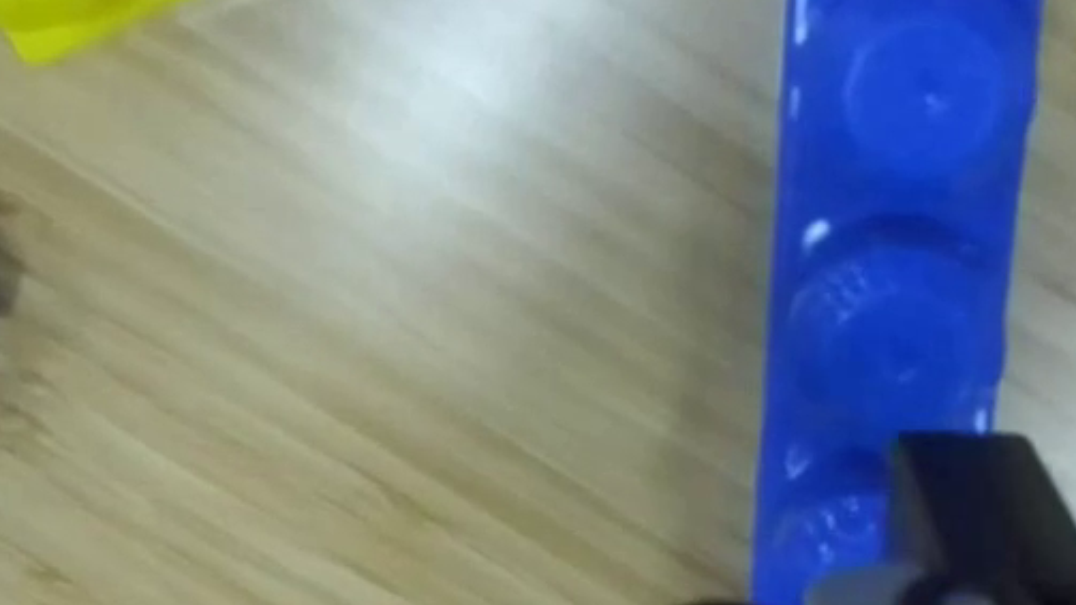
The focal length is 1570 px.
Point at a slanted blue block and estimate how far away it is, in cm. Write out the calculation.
Pixel: (916, 9)
Edges: (772, 268), (1009, 284)
Size in pixels = √((1009 − 772)² + (284 − 268)²) = 238 px
Physical size ≈ 3.0 cm
Distance from the camera = focal length × physical size / size in pixels = 1570 × 3.0 / 238 = 19.8 cm
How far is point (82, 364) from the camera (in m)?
0.259
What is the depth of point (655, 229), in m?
0.246
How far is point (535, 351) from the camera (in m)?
0.253
